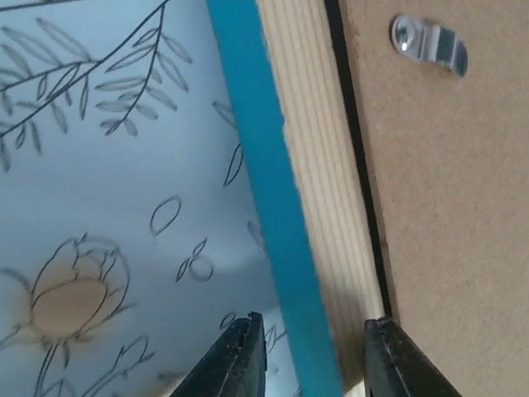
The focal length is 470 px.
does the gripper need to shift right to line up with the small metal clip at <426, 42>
yes
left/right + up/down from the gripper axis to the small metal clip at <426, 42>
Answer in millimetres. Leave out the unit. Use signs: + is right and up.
[29, 52]
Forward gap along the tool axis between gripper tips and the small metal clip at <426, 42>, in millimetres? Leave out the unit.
50
